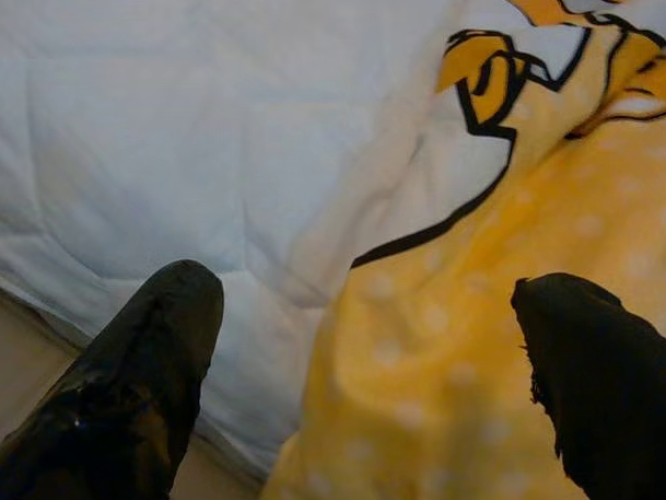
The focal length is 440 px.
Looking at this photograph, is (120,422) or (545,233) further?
(545,233)

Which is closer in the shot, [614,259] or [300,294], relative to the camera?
[614,259]

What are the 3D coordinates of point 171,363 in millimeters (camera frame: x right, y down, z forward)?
(-26, 19, 72)

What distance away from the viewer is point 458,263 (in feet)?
0.60

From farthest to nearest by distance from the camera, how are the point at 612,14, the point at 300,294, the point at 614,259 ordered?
the point at 612,14 > the point at 300,294 > the point at 614,259

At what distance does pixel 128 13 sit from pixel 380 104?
0.472ft

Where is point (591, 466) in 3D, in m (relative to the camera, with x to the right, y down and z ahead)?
(0.043, 0.036, 0.073)

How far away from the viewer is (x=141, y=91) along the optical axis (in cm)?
22.4

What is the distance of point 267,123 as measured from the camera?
229mm

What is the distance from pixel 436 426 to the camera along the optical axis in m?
0.16

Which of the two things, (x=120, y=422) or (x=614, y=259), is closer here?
(x=120, y=422)

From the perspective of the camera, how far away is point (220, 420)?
255mm

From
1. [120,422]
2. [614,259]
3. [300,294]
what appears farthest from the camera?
[300,294]

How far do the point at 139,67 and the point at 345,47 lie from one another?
0.12 meters

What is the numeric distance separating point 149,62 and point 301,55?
81 millimetres

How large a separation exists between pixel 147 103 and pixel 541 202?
0.649 feet

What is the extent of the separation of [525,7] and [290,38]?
0.535 feet

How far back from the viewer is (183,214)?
0.711ft

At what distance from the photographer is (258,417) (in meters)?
0.24

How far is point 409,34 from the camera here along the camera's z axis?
0.902ft

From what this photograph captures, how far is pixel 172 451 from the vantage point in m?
0.07

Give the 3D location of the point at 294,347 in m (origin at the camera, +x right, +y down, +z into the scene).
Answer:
(-0.019, 0.048, 0.218)

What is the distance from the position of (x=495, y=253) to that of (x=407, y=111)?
0.331 ft
